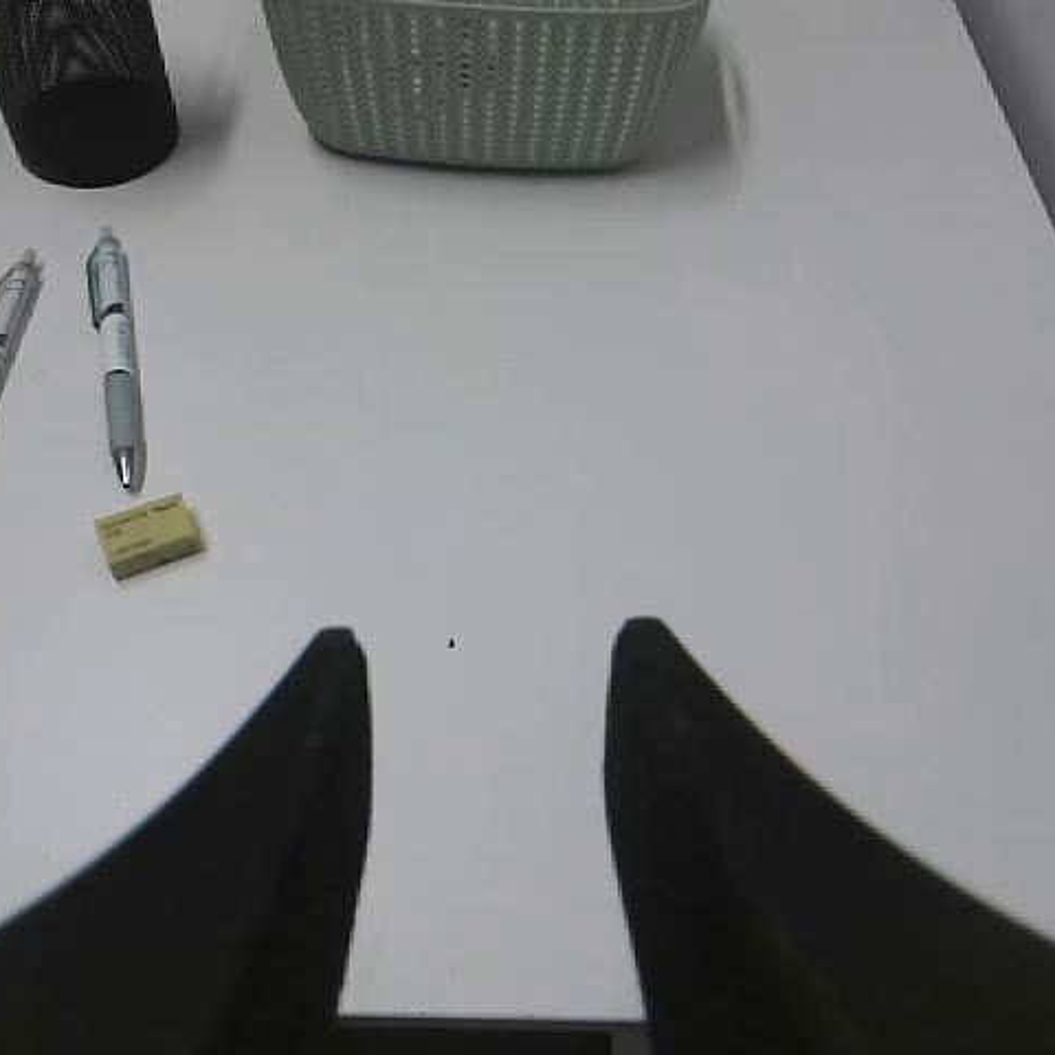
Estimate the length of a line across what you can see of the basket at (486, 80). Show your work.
True size ≈ 17.3 cm
Edges: (286, 86), (671, 86)
Size in pixels = 671 − 286 = 385 px
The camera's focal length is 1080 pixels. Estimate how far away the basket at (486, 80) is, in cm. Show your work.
Depth = focal length × true size ÷ size in pixels = 1080 × 17.3 ÷ 385 = 48.5 cm
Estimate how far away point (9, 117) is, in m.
0.481
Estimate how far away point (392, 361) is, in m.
0.443
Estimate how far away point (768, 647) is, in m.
0.374
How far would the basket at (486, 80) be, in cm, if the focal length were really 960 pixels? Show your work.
Depth = focal length × true size ÷ size in pixels = 960 × 17.3 ÷ 385 = 43.1 cm
